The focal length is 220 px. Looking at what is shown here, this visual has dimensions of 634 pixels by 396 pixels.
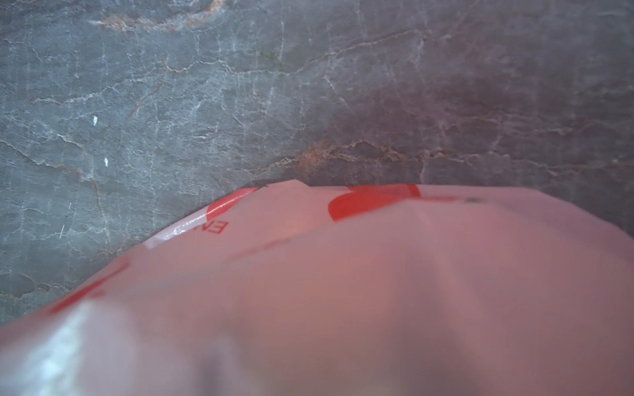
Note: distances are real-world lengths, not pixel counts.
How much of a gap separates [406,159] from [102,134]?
0.200 meters

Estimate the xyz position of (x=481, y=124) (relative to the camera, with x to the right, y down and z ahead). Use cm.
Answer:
(8.9, -3.3, 11.7)

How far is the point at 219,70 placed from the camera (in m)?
0.141

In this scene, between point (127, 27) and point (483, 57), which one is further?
point (127, 27)

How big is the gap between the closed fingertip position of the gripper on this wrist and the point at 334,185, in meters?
0.065

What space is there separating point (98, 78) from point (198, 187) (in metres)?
0.107

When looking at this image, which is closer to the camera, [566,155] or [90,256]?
[566,155]

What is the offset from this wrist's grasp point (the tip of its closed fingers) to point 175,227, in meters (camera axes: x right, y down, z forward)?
(-0.085, -0.030, 0.045)

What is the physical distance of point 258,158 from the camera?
13.6cm

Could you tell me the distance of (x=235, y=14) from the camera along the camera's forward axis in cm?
14.0

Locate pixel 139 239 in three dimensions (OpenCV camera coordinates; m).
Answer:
(-0.114, 0.029, 0.147)

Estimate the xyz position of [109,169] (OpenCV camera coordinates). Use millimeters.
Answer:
(-139, -15, 152)

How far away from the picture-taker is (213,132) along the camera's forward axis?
14.1 centimetres

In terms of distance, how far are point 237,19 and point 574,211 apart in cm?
20.7

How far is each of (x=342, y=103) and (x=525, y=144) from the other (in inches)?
3.79

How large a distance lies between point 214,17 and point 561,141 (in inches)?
8.15

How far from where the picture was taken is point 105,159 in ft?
0.500

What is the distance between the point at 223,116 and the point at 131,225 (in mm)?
92

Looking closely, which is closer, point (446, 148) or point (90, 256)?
point (446, 148)

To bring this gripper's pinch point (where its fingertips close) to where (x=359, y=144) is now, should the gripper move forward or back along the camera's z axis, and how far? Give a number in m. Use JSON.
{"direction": "forward", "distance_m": 0.032}

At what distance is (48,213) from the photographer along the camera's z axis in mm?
159

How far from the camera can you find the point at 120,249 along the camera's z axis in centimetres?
14.9

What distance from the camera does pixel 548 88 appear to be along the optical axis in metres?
0.113

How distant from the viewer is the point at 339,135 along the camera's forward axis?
5.06 inches

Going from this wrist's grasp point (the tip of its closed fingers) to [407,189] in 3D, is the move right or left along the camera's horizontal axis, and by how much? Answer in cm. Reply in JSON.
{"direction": "right", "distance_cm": 5.2}
